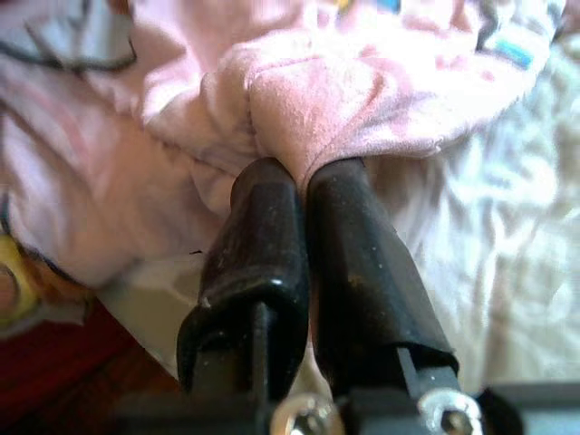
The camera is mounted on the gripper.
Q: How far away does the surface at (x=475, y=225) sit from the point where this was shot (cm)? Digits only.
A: 24.8
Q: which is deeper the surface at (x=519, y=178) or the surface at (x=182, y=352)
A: surface at (x=519, y=178)
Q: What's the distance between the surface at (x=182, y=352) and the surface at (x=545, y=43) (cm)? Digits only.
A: 35.0
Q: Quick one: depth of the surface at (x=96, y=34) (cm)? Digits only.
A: 23.9
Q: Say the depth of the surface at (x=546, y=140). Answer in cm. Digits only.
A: 28.2
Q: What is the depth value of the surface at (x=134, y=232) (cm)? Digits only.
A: 23.6
